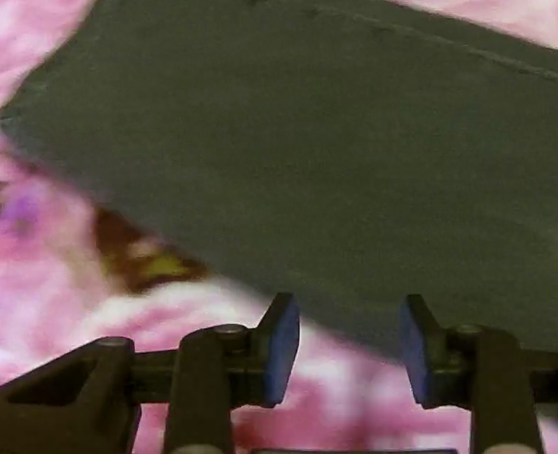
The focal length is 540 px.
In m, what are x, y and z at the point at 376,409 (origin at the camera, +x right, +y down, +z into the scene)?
(0.038, 0.075, 0.208)

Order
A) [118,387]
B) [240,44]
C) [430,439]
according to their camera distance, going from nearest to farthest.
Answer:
[118,387] → [430,439] → [240,44]

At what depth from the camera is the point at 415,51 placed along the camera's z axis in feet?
0.82

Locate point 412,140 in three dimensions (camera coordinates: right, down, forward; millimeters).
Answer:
(61, -40, 237)

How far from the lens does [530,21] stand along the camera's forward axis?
0.858 feet

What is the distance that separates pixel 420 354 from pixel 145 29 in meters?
0.23

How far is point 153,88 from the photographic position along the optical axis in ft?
0.83

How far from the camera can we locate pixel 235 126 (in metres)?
0.24

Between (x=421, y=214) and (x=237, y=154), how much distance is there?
86mm

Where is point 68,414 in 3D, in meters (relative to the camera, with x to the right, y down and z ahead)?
(-0.032, 0.028, 0.072)

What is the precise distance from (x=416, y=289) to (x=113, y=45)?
0.20m

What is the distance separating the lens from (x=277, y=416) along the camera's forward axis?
21.0 centimetres

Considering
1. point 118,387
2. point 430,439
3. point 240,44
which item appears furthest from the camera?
point 240,44

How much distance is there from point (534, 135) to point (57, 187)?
0.23 metres

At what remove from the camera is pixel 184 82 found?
252 millimetres

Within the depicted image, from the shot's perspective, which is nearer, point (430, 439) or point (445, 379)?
point (445, 379)

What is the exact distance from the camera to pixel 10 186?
0.809 feet

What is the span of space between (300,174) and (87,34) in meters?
0.15

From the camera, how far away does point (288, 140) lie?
0.24 metres

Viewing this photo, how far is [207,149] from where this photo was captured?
24.0cm

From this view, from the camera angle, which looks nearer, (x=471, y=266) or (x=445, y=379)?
(x=445, y=379)
